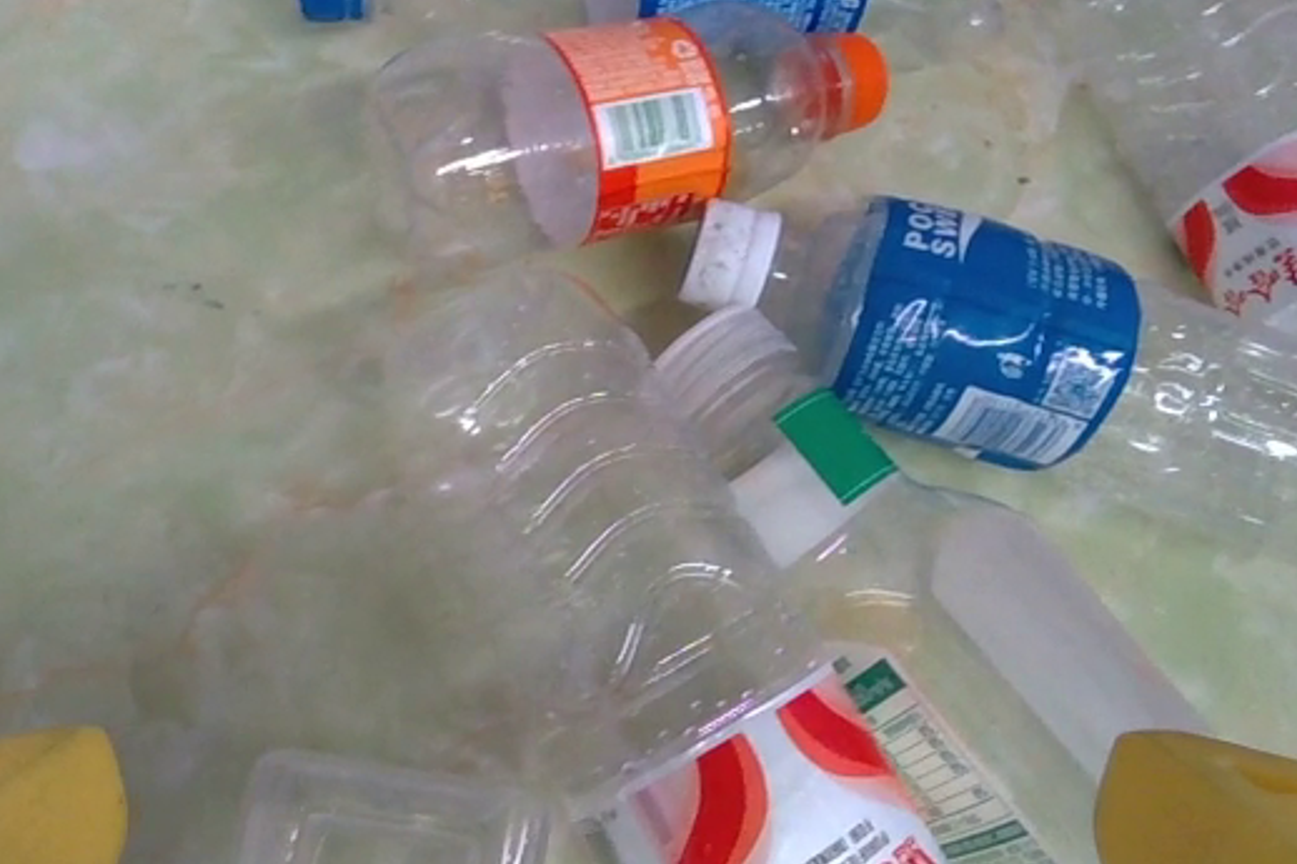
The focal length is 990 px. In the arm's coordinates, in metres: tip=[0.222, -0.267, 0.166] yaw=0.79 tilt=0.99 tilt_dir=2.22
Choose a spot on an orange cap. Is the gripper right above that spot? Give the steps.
Orange cap: pixel (850, 56)
Going straight down, the gripper lands at: (463, 826)
Error right in the picture ~ 0.094 m
Error up in the picture ~ 0.214 m
Picture right, in the arm's axes = (cos(yaw), sin(yaw)) = (cos(0.79), sin(0.79)) = (0.704, 0.710)
Picture up, in the arm's axes = (-sin(yaw), cos(yaw)) = (-0.710, 0.704)
Move = error right * picture right + error up * picture up = 0.094 * (0.704, 0.710) + 0.214 * (-0.710, 0.704) = (-0.086, 0.217) m
New position = tip + move = (0.222, -0.267) + (-0.086, 0.217) = (0.136, -0.050) m
Distance to move = sqrt((-0.086)**2 + 0.217**2) = 0.233 m
Lined up (within 0.02 m)? 0.233 >= 0.02, so no
